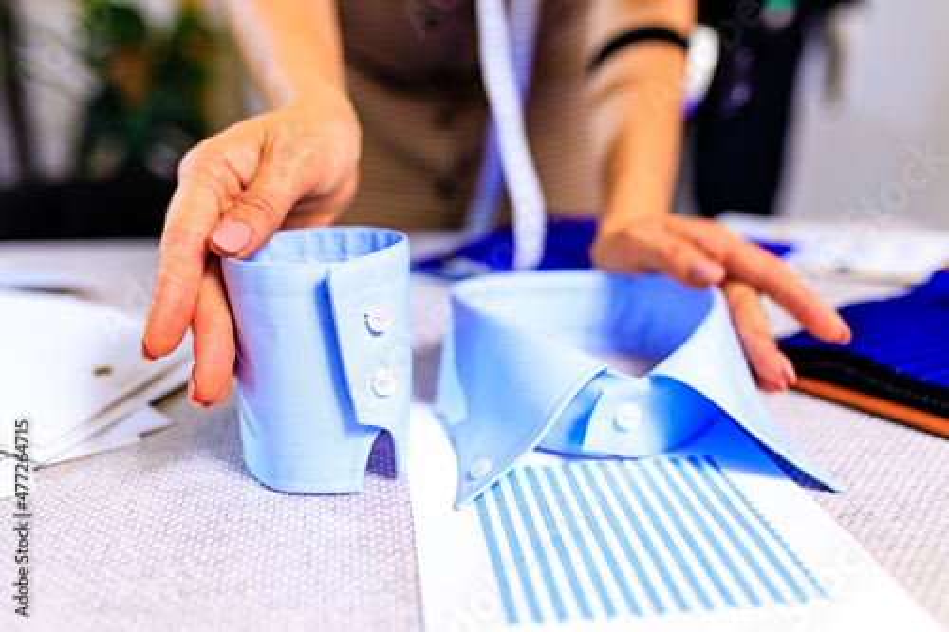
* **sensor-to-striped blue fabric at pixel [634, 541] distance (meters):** 0.32
